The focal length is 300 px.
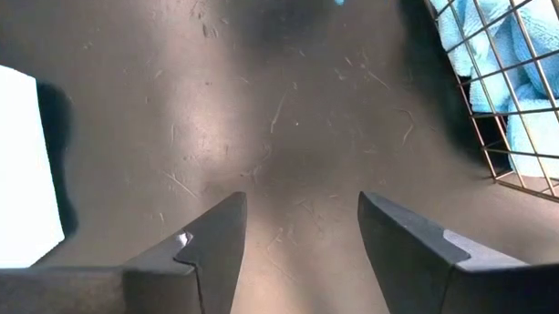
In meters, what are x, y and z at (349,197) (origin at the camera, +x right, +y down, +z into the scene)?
(0.057, 0.033, 0.242)

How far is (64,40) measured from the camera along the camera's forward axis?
23.2 cm

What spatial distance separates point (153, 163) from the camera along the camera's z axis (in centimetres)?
23.5

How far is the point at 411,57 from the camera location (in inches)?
9.63

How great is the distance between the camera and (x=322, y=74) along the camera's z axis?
0.24m

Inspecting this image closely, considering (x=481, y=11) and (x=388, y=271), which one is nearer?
(x=388, y=271)

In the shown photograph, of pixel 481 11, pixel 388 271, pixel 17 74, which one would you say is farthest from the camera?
pixel 17 74

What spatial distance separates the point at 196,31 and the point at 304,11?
88mm

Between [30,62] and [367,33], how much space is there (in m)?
0.27

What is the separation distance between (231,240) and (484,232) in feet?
0.83

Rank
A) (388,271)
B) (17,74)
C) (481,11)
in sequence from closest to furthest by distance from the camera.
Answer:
(388,271), (481,11), (17,74)

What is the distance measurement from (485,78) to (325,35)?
0.404ft

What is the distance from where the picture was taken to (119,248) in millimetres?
234

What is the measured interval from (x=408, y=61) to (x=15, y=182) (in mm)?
311

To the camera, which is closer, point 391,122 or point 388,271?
point 388,271

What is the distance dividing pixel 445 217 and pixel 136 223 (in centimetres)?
25.2

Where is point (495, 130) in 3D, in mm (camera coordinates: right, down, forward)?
(181, -22, 245)

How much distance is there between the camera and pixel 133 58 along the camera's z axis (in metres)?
0.23

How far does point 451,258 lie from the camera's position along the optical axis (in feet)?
0.20

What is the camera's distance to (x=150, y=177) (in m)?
0.23

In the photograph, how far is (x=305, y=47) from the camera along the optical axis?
0.24m

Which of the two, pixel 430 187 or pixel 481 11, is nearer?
pixel 481 11

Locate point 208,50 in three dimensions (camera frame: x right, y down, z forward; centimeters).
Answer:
(-5.7, -8.5, 23.7)
